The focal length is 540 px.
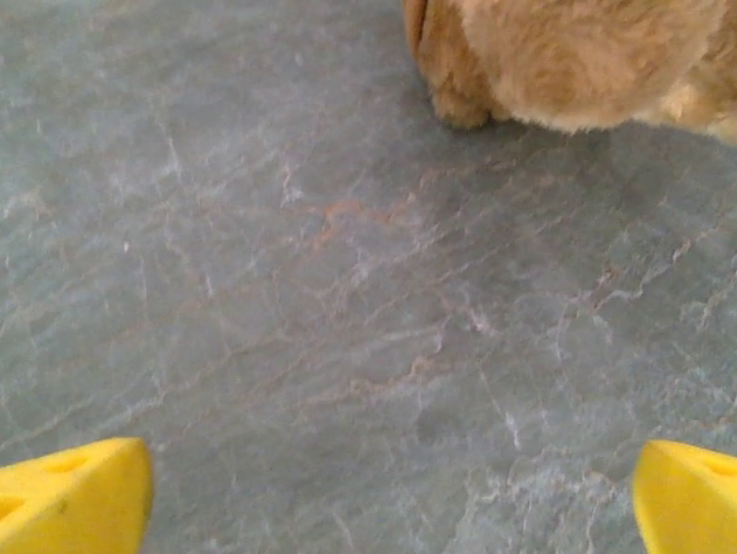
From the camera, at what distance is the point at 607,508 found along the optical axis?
0.530 ft

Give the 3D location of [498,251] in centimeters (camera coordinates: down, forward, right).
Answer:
(-1.1, 22.0, 5.4)

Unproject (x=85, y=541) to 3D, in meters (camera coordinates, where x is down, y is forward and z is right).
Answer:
(0.038, 0.079, -0.041)

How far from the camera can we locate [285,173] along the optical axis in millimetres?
250

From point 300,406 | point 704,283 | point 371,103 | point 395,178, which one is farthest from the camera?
point 371,103

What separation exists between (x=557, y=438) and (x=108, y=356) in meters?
0.160

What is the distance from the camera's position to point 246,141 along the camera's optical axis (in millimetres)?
264

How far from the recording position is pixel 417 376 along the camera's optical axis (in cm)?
18.9

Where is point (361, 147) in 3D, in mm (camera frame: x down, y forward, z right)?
(-63, 259, -3)

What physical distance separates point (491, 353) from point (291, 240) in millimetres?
94

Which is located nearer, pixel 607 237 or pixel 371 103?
pixel 607 237

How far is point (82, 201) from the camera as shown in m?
0.244

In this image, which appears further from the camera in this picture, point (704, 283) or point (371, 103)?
point (371, 103)

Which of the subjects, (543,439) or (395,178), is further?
(395,178)

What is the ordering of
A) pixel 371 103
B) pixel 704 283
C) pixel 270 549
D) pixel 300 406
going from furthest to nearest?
1. pixel 371 103
2. pixel 704 283
3. pixel 300 406
4. pixel 270 549

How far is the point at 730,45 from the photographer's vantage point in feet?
0.542

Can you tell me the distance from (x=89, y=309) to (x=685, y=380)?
223 millimetres

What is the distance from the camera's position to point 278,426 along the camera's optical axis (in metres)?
0.181

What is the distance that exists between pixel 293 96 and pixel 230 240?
0.099 m

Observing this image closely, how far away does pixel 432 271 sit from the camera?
0.704 ft

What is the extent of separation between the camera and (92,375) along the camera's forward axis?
19.4cm

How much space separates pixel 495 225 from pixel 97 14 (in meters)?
0.290

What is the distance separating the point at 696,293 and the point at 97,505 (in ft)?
0.695
